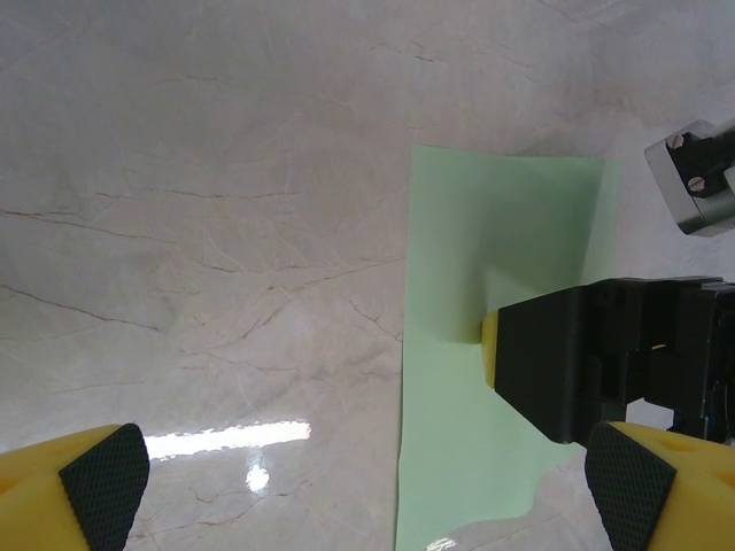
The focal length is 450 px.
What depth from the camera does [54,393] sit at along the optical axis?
0.404 ft

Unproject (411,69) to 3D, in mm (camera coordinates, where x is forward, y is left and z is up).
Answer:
(178, -20, 83)

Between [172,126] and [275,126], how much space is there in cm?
3.3

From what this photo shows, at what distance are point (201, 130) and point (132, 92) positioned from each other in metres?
0.020

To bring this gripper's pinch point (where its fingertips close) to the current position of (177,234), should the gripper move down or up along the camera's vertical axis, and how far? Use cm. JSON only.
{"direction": "up", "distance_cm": 4.8}

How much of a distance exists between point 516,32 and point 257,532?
0.799ft

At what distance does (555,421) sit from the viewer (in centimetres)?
17.0

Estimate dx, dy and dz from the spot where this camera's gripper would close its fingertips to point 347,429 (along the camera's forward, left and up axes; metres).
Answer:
(0.094, 0.006, -0.028)

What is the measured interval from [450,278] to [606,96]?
0.161 metres

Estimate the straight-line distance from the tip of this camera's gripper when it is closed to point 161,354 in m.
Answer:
0.078

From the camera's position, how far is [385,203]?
0.181 meters

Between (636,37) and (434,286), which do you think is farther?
(636,37)

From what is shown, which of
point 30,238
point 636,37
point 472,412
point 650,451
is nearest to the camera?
point 650,451

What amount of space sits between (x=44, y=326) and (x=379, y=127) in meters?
0.128

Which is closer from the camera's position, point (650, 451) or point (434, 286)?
point (650, 451)

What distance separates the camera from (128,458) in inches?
3.44

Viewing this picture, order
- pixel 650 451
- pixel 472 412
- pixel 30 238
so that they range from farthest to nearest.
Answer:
pixel 472 412 > pixel 30 238 > pixel 650 451

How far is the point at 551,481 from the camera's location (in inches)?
11.70

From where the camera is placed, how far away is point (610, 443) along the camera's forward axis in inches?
3.35

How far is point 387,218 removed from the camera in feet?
0.599

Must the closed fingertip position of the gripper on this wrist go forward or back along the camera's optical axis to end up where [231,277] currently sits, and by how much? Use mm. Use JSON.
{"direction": "forward", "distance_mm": 55}

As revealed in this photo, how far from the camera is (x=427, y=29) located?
0.180 meters

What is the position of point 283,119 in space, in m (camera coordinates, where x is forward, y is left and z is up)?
(0.151, 0.026, 0.053)

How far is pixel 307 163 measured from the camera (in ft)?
0.519

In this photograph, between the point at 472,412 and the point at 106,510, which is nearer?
the point at 106,510

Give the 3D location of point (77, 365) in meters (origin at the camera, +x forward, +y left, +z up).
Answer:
(0.125, 0.080, -0.025)
